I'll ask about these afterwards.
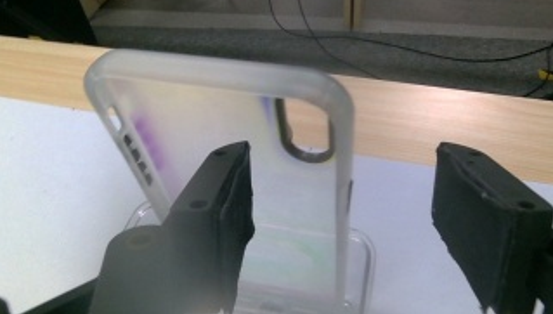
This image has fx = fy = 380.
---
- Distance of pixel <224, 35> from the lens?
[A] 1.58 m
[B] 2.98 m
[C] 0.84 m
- A
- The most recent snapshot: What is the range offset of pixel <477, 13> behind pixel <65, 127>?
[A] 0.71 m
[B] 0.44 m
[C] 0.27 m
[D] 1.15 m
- D
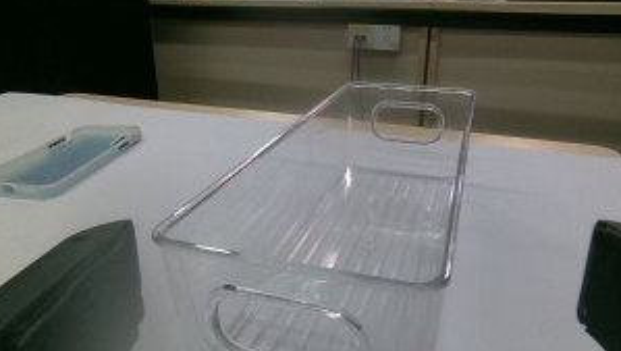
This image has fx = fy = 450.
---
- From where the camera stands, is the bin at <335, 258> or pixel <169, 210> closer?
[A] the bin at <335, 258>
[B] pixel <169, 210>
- A
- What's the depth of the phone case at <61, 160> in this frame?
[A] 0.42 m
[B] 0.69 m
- A
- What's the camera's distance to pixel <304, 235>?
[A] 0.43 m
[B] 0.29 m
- B
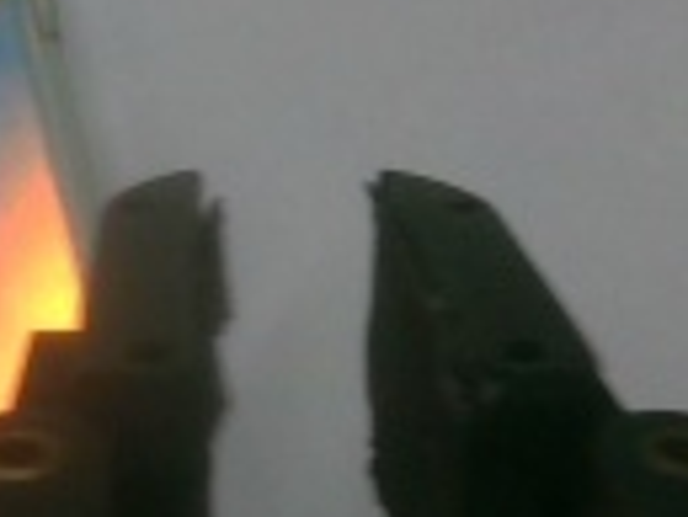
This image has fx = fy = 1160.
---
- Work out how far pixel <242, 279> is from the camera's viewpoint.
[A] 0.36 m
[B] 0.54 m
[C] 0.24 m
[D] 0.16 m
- D
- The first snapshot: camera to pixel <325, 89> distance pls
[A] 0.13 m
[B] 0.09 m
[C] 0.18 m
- B
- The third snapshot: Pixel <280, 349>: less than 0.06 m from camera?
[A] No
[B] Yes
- A
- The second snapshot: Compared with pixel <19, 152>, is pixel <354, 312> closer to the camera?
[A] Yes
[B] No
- A
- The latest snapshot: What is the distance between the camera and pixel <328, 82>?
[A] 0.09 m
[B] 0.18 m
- B
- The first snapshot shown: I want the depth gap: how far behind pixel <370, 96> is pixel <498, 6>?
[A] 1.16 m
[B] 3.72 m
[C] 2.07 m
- A
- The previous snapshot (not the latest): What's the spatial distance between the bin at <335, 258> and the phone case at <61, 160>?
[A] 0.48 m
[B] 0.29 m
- B
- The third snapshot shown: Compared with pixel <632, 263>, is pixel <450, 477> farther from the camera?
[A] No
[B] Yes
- A
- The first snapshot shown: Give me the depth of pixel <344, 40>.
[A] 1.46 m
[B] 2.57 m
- A
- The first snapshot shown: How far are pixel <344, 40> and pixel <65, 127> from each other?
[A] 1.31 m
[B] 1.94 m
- A
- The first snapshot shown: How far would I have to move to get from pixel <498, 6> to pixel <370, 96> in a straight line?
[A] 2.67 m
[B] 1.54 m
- B
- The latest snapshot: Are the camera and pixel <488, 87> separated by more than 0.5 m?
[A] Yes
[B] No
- B
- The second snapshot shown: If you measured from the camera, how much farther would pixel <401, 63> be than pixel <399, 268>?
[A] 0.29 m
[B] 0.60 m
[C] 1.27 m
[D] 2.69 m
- C
